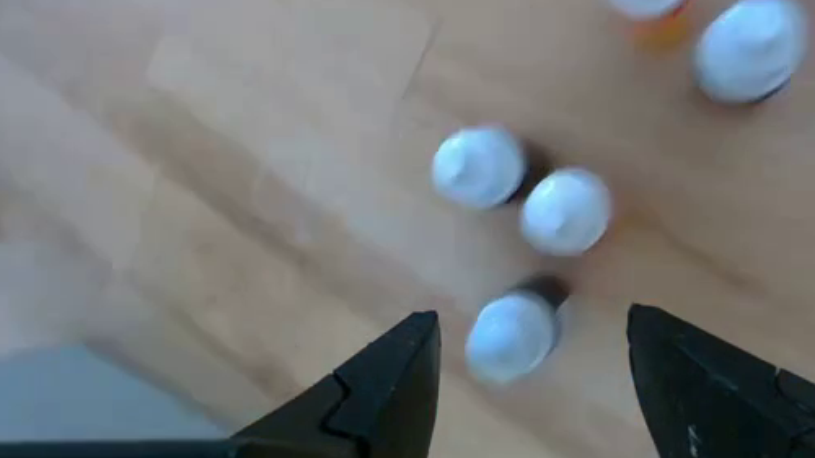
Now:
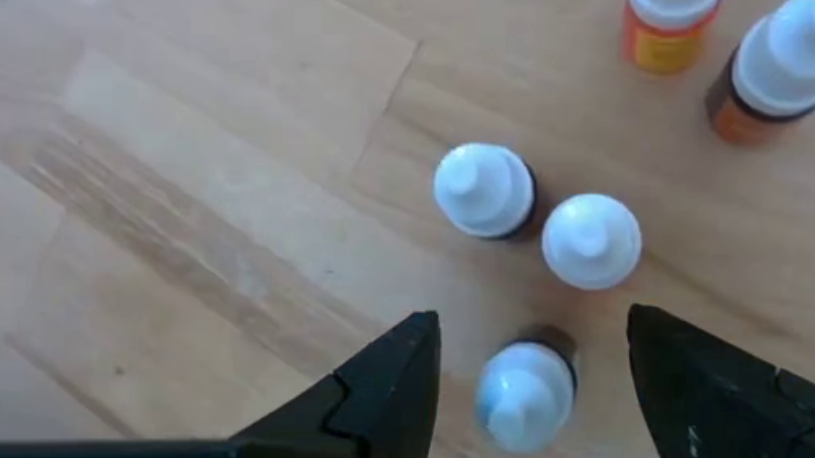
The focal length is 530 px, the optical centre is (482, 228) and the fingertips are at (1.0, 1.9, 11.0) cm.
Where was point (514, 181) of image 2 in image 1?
[499, 164]
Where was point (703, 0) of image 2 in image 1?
out of view
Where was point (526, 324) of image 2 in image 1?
[524, 276]
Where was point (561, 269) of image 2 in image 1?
[535, 241]
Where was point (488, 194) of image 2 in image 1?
[475, 177]
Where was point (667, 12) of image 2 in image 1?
[638, 9]
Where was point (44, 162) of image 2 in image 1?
[142, 132]
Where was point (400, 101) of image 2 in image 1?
[421, 78]
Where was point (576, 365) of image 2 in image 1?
[563, 313]
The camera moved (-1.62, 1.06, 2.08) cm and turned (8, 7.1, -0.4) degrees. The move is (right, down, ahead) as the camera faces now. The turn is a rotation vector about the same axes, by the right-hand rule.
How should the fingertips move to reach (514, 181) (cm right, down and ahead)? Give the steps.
In image 1: (499, 164)
Lens distortion: small
With the camera's turn undone = (499, 164) rotated by (-8, -7.1, 0.4) degrees = (433, 238)
Shift in x = 433 - 514 = -81 px
Pixels from centre = 433 - 482 = -49 px
Depth = (focal length · move right - pixels from centre · move ahead) / shift = (530 · (-1.62) - (-49) · 2.08) / (-81) = (-858.6 - (-101.92)) / (-81) = -756.68 / (-81) = 9.3 cm
Right of the camera = (x - centre x) · depth / focal length = (514 - 482) · 9.3 / 530 = 0.6 cm
Down from the camera = (y - centre y) · depth / focal length = (181 - 228) · 9.3 / 530 = -0.8 cm
From the fingertips = (right, down, depth) - fingertips = (0.6, -0.8, 9.3) - (1.0, 1.9, 11.0) = (-0.4, -2.7, -1.7) cm
Is that point where the fingertips would close? no
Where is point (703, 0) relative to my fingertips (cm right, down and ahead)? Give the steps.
In image 1: out of view, so can't triangulate
Depth ≈ 9.4 cm
Right of the camera = (x - centre x) · depth / focal length = (703 - 482) · 9.4 / 530 = 3.9 cm
Down from the camera = (y - centre y) · depth / focal length = (0 - 228) · 9.4 / 530 = -4.0 cm
From the fingertips = (right, down, depth) - fingertips = (3.9, -4.0, 9.4) - (1.0, 1.9, 11.0) = (2.9, -5.9, -1.6) cm
Is that point where the fingertips would close? no
